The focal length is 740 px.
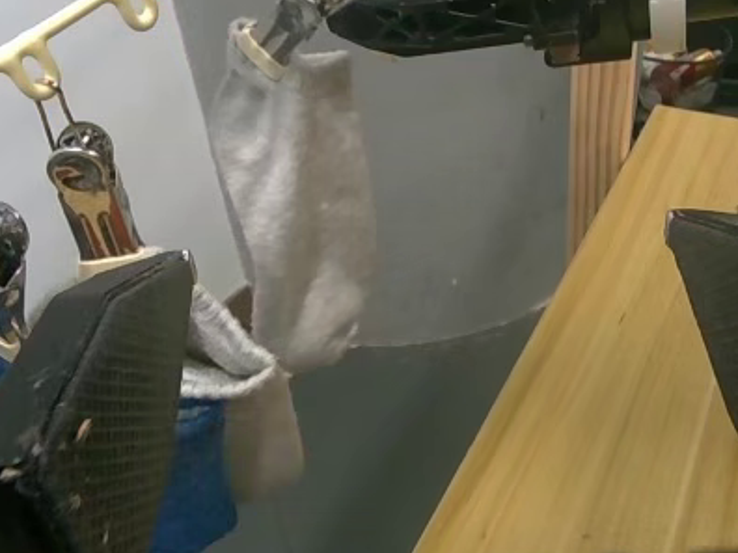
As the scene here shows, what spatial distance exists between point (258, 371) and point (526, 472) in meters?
0.169

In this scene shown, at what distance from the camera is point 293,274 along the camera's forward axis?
1.051 ft

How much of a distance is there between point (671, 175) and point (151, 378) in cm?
50.7

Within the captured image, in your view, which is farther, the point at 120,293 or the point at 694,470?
the point at 694,470

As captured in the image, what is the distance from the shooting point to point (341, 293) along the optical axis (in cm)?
34.1

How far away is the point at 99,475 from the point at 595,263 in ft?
1.346

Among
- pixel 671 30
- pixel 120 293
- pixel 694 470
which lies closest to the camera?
pixel 120 293

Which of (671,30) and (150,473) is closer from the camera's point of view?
(150,473)

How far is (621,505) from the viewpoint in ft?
1.095

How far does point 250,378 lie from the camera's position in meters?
0.235

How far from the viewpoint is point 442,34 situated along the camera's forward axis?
233mm

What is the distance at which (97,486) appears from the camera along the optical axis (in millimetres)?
73

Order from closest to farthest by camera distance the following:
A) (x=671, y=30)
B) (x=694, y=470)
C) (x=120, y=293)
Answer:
(x=120, y=293), (x=671, y=30), (x=694, y=470)

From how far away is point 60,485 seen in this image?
0.216 ft

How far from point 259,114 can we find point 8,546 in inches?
9.31

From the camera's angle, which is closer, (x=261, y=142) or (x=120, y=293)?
(x=120, y=293)

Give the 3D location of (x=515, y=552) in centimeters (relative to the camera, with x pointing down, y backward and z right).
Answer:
(11.7, -32.3, 6.2)

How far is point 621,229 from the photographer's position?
0.473 m

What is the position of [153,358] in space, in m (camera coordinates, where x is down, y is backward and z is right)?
(0.010, -0.093, -0.027)

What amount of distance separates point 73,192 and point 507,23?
0.138m

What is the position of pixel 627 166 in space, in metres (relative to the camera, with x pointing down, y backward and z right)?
(-0.082, -0.539, 0.191)

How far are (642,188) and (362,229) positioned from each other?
0.271 meters

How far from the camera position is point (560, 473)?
34.8 cm
